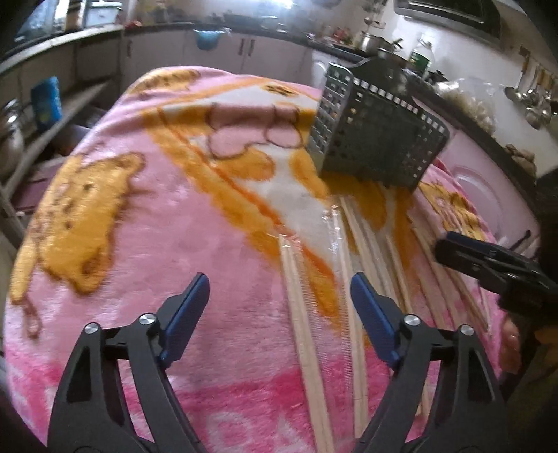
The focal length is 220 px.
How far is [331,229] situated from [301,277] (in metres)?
0.06

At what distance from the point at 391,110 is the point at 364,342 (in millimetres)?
223

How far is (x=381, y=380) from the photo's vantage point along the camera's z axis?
10.8cm

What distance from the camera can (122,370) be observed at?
2.99 inches

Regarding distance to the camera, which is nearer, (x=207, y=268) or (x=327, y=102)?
(x=207, y=268)

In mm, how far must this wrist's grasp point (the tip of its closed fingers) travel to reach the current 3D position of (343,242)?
79

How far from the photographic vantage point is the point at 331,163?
0.24m

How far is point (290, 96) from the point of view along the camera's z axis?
1.407 feet

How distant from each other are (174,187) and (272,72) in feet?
4.84

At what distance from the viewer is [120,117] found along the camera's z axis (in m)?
0.22

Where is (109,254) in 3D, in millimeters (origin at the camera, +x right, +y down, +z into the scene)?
(-121, 23, 118)

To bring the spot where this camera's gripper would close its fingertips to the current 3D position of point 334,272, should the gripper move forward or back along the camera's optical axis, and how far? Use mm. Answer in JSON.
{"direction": "forward", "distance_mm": 30}

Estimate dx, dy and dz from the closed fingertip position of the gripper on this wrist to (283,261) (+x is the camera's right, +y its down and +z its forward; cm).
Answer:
(0.4, -0.6, 2.5)

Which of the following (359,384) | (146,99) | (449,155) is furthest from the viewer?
(449,155)

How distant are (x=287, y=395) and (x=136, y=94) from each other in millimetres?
475

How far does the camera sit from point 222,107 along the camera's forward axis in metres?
0.27

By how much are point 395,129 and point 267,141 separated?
159 millimetres

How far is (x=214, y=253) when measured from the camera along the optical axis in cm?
14.6

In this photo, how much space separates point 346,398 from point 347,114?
0.789 ft

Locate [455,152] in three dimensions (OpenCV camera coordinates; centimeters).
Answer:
(53.0, -21.0, 45.7)

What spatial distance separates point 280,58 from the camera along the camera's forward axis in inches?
45.89

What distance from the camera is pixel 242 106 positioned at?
28.5 cm

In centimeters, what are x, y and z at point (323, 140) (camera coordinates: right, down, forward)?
(5.1, -9.2, 22.9)

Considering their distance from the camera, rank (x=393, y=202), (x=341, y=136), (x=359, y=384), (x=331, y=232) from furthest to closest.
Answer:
(x=393, y=202), (x=341, y=136), (x=331, y=232), (x=359, y=384)

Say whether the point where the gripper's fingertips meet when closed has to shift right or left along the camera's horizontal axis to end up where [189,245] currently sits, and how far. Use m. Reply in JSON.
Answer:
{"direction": "left", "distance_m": 0.063}

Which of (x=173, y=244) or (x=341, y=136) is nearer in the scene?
(x=173, y=244)

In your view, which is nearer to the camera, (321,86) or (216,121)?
(216,121)
